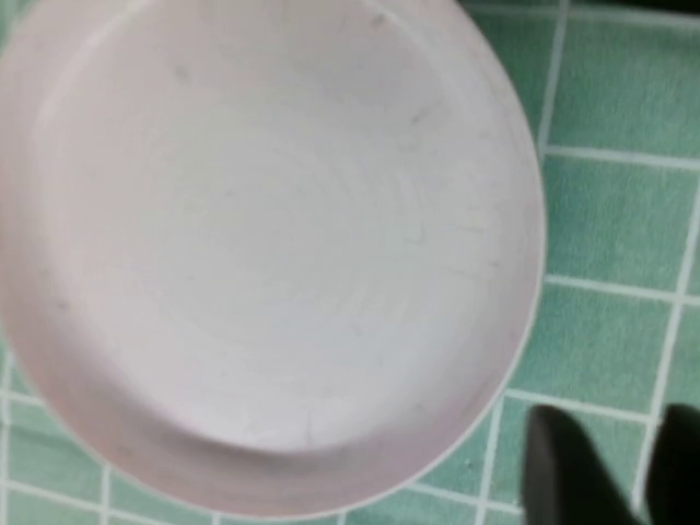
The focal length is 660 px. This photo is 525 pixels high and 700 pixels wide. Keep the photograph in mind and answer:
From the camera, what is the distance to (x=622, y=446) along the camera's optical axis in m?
0.240

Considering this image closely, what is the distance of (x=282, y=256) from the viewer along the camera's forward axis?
26.0 cm

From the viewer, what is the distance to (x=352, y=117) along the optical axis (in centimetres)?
24.0

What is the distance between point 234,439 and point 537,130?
0.170 m

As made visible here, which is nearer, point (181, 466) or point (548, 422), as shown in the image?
point (548, 422)

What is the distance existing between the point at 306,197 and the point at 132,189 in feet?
0.239

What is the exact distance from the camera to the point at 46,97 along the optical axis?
268mm

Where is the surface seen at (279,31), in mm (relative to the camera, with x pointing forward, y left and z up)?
(240, 22, 86)

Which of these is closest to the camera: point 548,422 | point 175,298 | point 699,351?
point 548,422

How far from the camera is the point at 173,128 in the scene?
0.259 metres

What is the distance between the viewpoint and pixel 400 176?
0.240 meters

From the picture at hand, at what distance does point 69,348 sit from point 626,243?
223 mm

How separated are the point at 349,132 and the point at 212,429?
136mm

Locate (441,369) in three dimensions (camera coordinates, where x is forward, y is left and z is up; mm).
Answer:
(244, -37, -37)

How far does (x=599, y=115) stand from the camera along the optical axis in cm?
22.5

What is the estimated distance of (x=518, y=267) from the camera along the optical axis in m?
0.224

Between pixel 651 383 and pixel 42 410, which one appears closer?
pixel 651 383

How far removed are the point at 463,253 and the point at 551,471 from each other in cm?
15.2

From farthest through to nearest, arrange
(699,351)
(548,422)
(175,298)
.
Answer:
1. (175,298)
2. (699,351)
3. (548,422)

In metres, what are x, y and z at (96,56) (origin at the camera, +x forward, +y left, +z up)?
(0.259, 0.095, 0.083)

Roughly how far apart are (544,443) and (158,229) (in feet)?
0.676

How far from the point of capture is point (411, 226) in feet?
0.794
